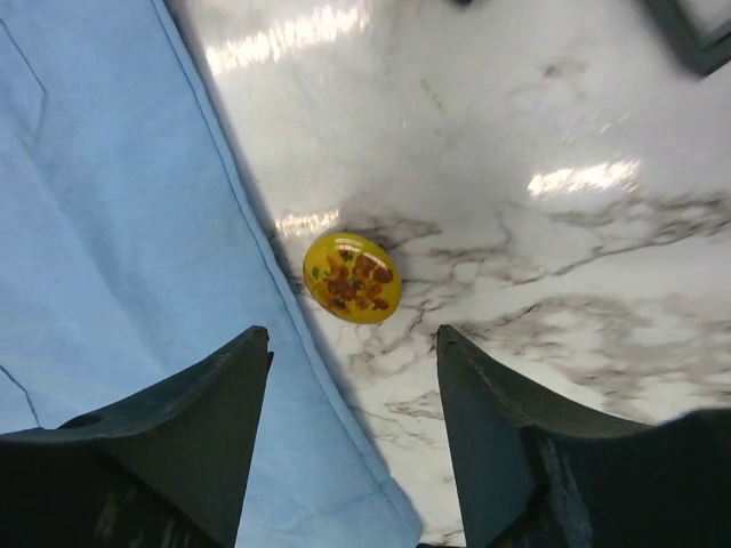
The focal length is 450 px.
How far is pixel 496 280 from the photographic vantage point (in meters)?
0.179

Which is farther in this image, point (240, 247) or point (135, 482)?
point (240, 247)

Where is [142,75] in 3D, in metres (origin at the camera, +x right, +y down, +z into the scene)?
(-0.084, -0.075, 0.165)

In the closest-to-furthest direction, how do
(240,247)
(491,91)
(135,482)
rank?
(135,482)
(491,91)
(240,247)

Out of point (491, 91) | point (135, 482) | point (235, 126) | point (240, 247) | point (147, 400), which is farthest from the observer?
point (240, 247)

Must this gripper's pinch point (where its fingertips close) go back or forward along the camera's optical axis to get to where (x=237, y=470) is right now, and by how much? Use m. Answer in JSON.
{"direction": "back", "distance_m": 0.038}

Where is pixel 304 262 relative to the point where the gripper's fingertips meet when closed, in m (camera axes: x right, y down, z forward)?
(-0.021, -0.026, 0.042)

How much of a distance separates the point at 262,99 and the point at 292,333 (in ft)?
0.336

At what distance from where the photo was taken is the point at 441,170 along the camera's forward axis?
0.535ft

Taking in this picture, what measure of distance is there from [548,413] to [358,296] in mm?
119

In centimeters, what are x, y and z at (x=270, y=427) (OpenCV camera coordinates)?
(-5.3, 8.1, 23.9)

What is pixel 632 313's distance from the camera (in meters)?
0.174

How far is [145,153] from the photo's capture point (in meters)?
0.181

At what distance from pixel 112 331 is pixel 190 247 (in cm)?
7.9

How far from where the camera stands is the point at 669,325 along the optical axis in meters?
0.173

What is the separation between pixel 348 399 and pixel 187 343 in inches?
3.42

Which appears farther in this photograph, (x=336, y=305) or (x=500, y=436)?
(x=336, y=305)

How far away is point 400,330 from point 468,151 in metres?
0.084

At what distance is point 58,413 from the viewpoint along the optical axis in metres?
0.281

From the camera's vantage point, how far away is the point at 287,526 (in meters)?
0.283

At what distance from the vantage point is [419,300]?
0.192 metres

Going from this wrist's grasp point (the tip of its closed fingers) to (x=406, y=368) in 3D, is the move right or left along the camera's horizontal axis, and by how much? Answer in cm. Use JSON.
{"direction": "right", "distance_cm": 2.4}

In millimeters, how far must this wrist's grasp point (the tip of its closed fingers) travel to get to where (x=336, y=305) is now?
48

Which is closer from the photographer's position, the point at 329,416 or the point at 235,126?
the point at 235,126

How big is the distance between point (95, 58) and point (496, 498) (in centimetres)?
19.4

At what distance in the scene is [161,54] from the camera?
0.524 ft

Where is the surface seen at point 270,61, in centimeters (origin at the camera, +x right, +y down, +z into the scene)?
(-3.5, -7.6, 15.8)
